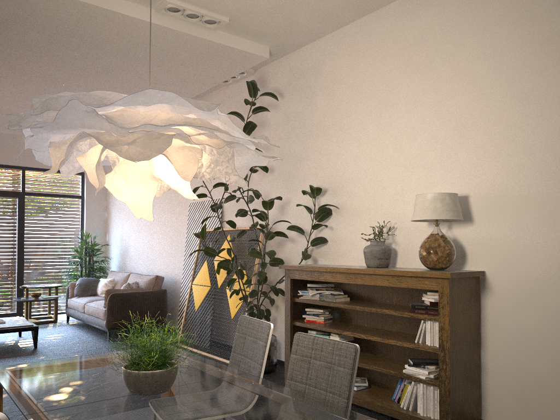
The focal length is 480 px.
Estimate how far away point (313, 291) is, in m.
4.775
